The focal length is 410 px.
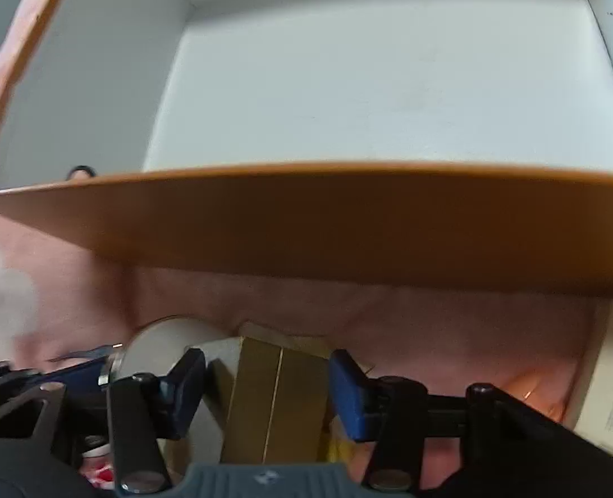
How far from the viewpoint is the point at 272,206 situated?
116mm

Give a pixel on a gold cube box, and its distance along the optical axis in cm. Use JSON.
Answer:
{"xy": [275, 405], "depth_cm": 13.1}

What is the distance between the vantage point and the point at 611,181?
0.07 meters

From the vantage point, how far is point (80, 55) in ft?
0.65

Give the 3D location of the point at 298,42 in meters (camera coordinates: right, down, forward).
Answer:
(-0.003, -0.138, 0.259)

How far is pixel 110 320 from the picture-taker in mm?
228

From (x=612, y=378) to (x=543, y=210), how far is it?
0.08m

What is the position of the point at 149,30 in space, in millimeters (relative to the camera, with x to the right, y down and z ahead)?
(-106, -154, 250)

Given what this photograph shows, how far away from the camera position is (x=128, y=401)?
0.08m

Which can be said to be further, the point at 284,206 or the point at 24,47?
the point at 24,47

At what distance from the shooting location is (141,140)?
0.26m

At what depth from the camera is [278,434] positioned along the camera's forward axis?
5.11 inches

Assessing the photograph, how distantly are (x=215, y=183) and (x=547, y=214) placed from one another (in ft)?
0.28

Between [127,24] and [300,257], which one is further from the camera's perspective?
[127,24]

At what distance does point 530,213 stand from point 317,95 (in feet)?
0.58

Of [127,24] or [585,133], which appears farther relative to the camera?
[127,24]

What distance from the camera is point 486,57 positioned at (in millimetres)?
214

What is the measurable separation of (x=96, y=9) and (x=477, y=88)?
22.8 cm
